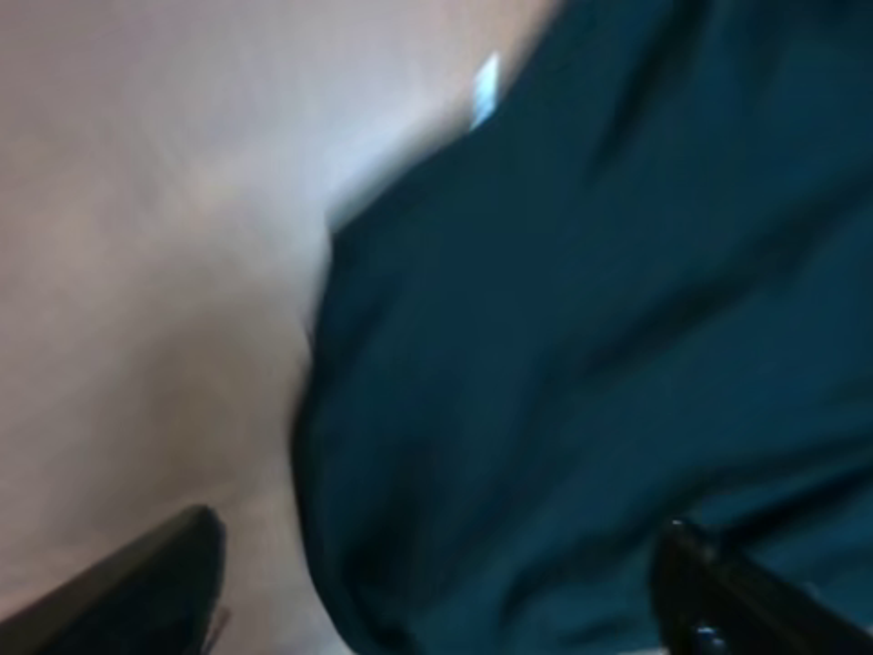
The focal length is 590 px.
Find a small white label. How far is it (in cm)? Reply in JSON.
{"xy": [486, 84], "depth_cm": 24.8}
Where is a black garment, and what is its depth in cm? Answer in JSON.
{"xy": [677, 328], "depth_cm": 27.3}
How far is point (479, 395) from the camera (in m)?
0.255
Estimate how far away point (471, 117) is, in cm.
24.7
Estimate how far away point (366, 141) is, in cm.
23.9
